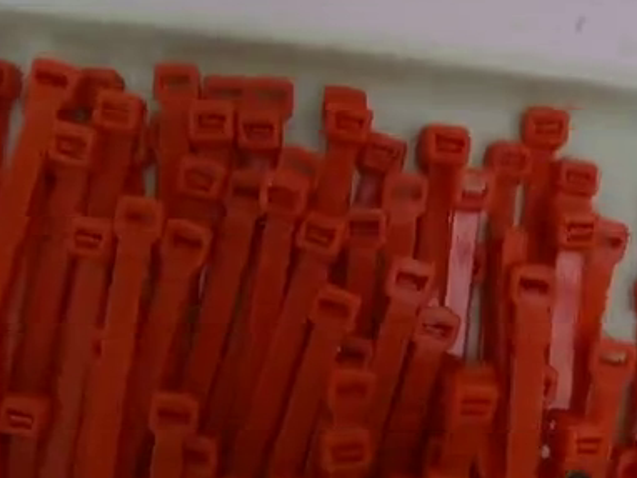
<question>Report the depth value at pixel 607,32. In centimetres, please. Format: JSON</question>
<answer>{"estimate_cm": 15.1}</answer>
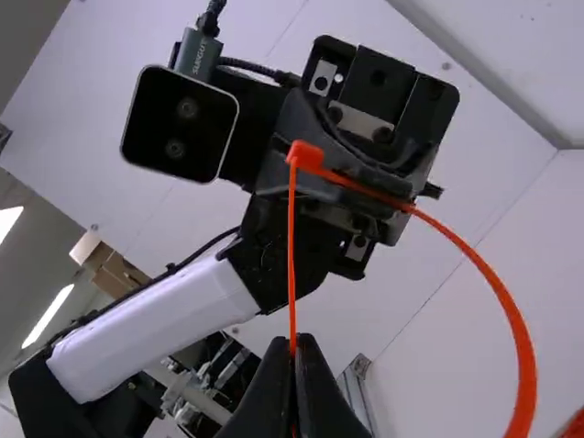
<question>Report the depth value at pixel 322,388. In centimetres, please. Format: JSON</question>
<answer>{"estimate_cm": 6.5}</answer>
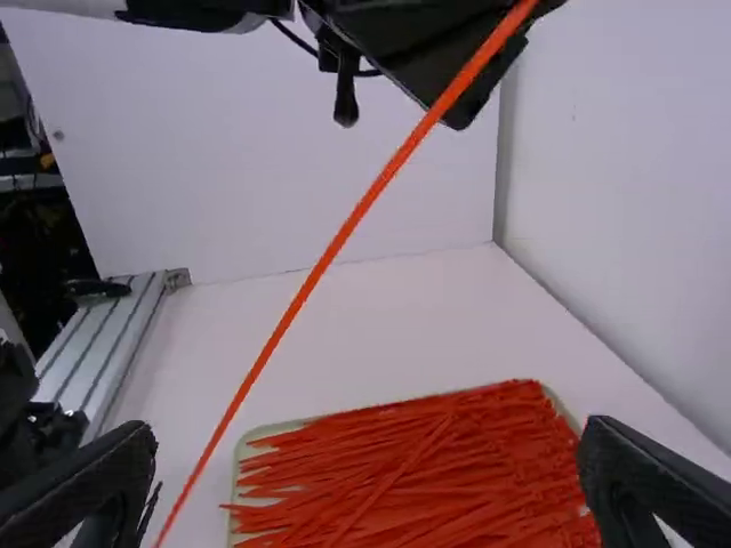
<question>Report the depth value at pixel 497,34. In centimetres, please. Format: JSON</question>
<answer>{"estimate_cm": 12.2}</answer>
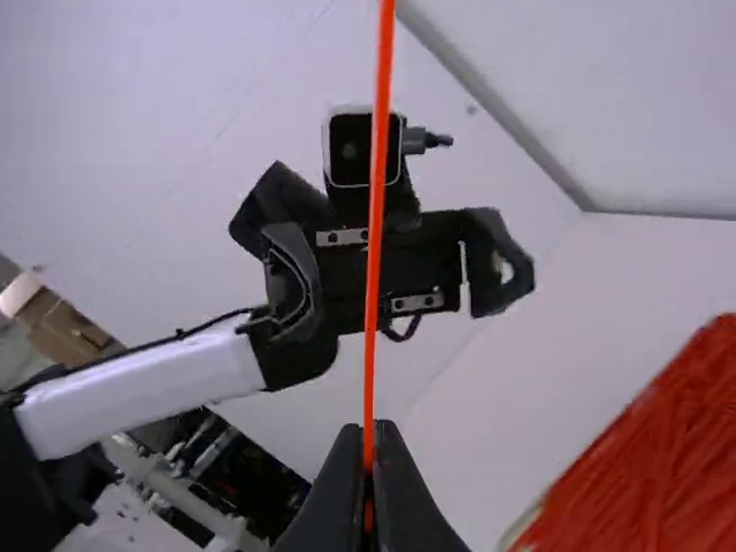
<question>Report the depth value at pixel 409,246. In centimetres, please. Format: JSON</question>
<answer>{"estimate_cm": 27.4}</answer>
